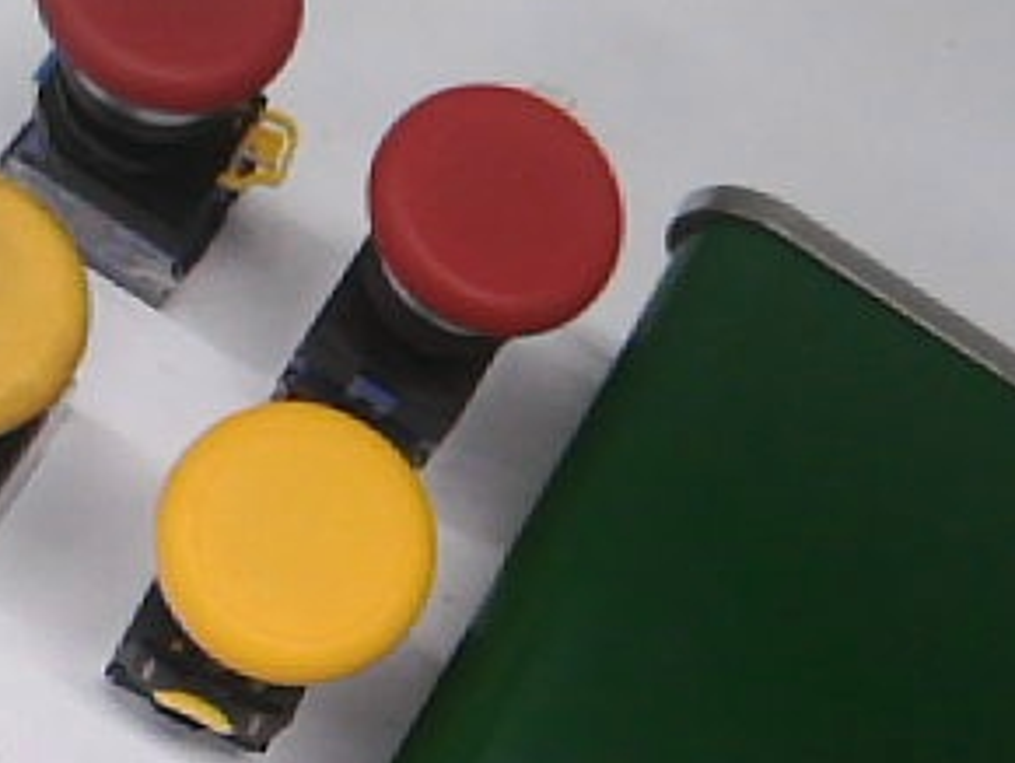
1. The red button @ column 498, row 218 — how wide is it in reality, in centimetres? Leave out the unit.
4
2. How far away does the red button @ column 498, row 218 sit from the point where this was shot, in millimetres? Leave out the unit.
242
